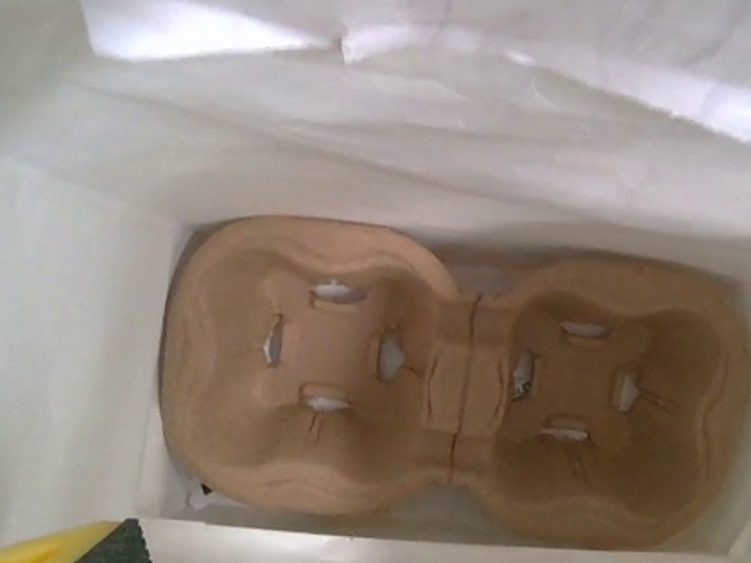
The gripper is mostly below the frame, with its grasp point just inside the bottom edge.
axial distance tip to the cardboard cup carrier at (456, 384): 14.9 centimeters
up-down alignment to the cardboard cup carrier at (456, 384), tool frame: down by 7.0 centimeters
